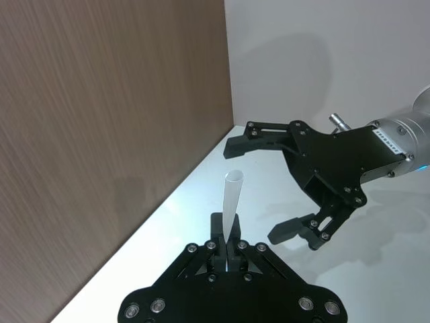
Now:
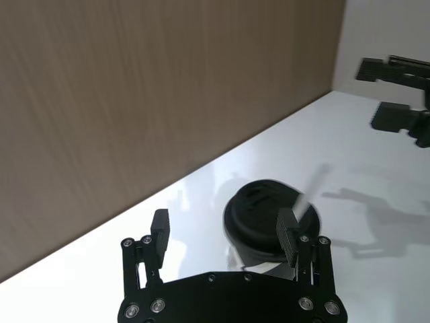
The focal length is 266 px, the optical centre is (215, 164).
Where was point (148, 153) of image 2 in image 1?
[64, 256]
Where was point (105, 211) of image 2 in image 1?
out of view
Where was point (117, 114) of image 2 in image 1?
[21, 238]
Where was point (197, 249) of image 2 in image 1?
out of view
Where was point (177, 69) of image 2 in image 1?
[77, 173]
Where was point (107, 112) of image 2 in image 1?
[8, 241]
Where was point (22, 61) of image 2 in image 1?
out of view
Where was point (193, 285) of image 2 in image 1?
on the gripper
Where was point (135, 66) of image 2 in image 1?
[31, 189]
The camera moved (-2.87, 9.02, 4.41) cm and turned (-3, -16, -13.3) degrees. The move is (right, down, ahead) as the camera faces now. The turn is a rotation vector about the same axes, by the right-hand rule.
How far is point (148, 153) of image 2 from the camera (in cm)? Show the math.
In image 1: (64, 256)
Lens distortion: small
With the camera's turn undone = (64, 256) rotated by (3, 16, 13.3) degrees = (139, 207)
Shift in y = 207 − 153 = 54 px
Pixels from centre = 207 − 164 = 43 px
Depth = (focal length × move down − pixels from centre × move ahead) / shift = (266 × 9.02 − 43 × 4.41) / 54 = (2399.32 − 189.63) / 54 = 2209.69 / 54 = 40.9 cm
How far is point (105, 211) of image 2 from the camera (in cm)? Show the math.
In image 1: out of view, so can't triangulate
Depth ≈ 39.8 cm
